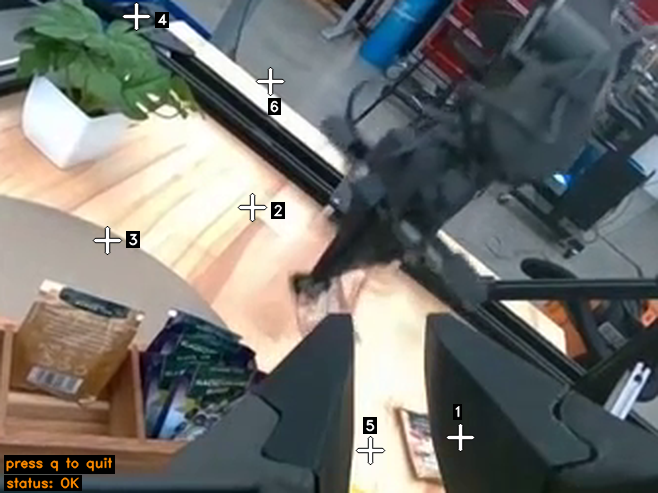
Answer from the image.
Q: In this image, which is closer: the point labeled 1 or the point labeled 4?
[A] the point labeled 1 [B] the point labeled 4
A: A
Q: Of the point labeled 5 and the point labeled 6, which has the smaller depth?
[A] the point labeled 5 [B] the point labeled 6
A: A
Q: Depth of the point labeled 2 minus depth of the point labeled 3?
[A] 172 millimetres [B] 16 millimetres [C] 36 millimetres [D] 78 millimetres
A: A
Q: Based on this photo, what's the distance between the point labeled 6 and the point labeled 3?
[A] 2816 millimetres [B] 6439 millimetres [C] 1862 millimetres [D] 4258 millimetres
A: A
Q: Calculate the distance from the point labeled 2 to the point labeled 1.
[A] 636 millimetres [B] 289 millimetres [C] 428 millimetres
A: A
